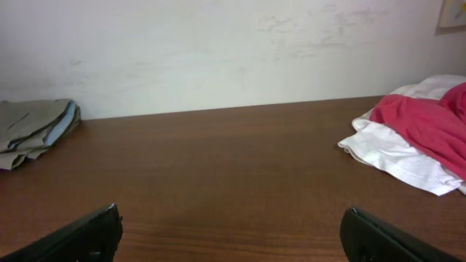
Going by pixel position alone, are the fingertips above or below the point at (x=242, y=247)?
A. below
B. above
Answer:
B. above
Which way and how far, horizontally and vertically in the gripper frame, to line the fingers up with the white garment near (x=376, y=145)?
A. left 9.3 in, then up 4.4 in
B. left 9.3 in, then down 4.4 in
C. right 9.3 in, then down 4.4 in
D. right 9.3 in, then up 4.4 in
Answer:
C. right 9.3 in, then down 4.4 in
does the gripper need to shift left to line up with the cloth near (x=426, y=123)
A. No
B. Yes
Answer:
A. No
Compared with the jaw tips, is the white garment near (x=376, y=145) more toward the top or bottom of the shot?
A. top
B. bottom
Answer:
A. top
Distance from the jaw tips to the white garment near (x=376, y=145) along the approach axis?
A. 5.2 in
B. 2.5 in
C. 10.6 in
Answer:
C. 10.6 in
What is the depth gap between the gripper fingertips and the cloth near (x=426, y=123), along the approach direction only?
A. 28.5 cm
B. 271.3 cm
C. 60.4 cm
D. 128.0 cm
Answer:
A. 28.5 cm
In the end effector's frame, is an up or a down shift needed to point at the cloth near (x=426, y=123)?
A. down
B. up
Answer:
A. down
